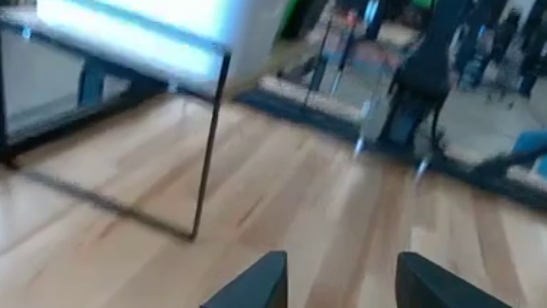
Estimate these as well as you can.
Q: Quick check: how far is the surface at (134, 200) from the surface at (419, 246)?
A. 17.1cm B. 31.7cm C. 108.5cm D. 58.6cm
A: B.
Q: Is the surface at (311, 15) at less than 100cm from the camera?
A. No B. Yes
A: B.
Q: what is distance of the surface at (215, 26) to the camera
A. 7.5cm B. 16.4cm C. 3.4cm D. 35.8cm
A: D.
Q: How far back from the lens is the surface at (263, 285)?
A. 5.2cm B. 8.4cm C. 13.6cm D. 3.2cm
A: B.
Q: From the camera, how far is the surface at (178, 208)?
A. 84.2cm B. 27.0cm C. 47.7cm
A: C.
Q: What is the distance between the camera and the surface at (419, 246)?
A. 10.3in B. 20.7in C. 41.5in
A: B.
